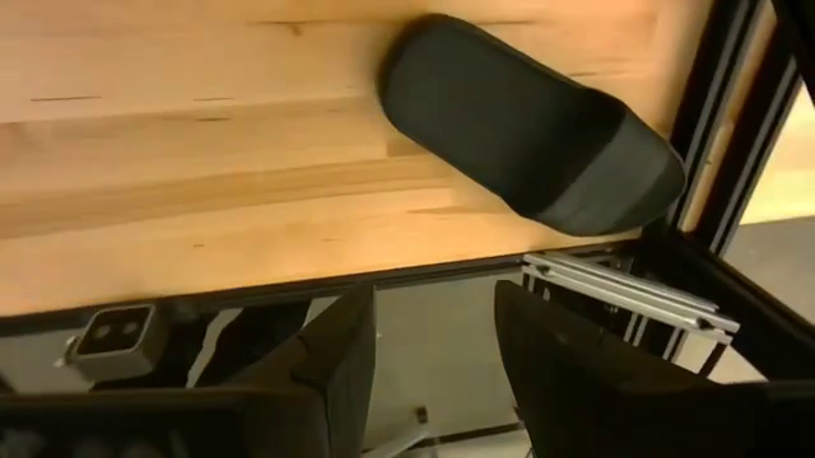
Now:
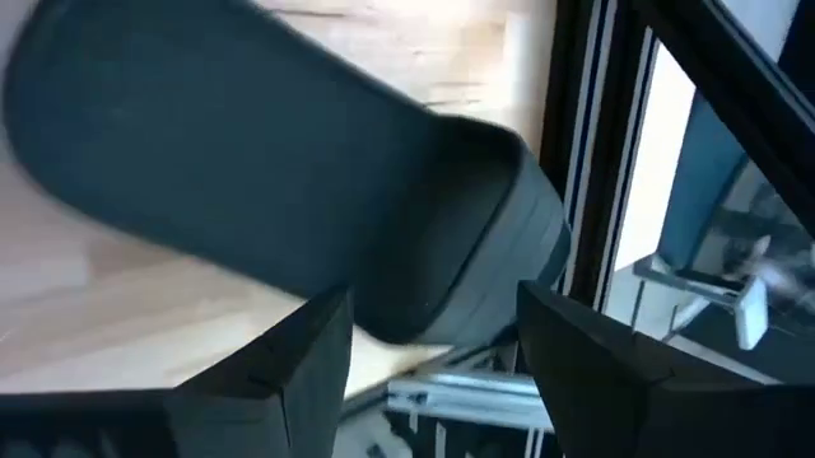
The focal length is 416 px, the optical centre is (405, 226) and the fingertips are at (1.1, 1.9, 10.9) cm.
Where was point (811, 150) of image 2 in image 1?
out of view
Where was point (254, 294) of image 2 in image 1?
[457, 179]
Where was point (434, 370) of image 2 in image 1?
[559, 256]
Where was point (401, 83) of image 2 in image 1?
[563, 61]
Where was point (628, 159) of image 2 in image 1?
[770, 129]
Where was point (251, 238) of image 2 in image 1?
[462, 148]
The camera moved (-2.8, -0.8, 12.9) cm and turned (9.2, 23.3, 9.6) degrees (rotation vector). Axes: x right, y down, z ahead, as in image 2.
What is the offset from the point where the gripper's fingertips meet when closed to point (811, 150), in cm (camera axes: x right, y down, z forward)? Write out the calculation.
Match in image 1: out of view, so can't triangulate
Depth by eye ≈ 14.6 cm
Right of the camera ≈ 14.4 cm
Down from the camera ≈ -2.7 cm
From the fingertips = (right, down, depth) − fingertips = (14.4, -2.7, 14.6) − (1.1, 1.9, 10.9) = (13.3, -4.6, 3.7) cm
Is that point where the fingertips would close? no
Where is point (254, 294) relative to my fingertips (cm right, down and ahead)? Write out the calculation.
Match in image 1: (457, 179)
Lens distortion: small
Corrected for the turn = (457, 179) rotated by (-9.2, -23.3, -9.6) degrees = (282, 253)
Parallax in y = 253 − 294 = -41 px
Pixels from centre = 253 − 226 = 27 px
Depth = (focal length × move down − pixels from centre × move ahead) / parallax = (416 × (-0.8) − 27 × 12.9) / (-41) = (-332.8 − 348.3) / (-41) = -681.1 / (-41) = 16.6 cm
Right of the camera = (x − centre x) × depth / focal length = (254 − 405) × 16.6 / 416 = -6.0 cm
Down from the camera = (y − centre y) × depth / focal length = (294 − 226) × 16.6 / 416 = 2.7 cm
From the fingertips = (right, down, depth) − fingertips = (-6.0, 2.7, 16.6) − (1.1, 1.9, 10.9) = (-7.1, 0.8, 5.7) cm
Is that point where the fingertips would close? no
